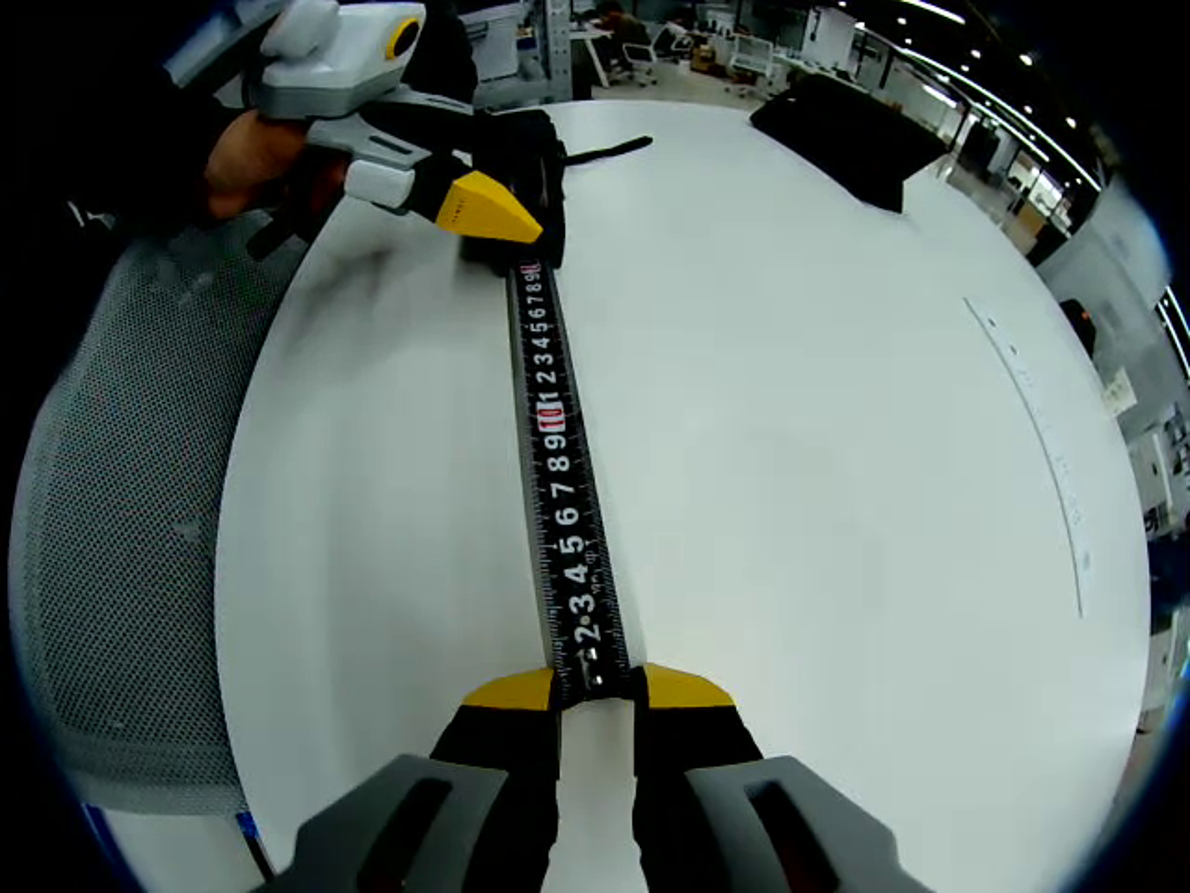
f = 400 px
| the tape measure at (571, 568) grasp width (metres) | 0.021 |
